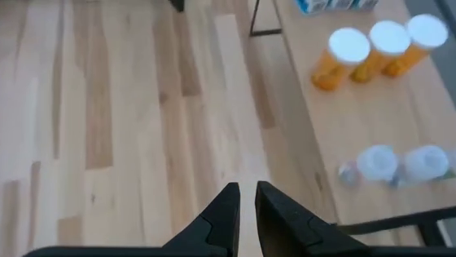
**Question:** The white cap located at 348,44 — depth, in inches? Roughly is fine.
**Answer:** I'd say 11 in.

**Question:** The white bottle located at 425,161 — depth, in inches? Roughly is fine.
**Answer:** I'd say 10 in.

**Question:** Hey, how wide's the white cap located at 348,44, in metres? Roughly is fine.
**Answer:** Maybe 0.05 m.

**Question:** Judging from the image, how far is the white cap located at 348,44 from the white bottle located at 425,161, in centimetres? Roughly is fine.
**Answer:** Looks like 14 cm.

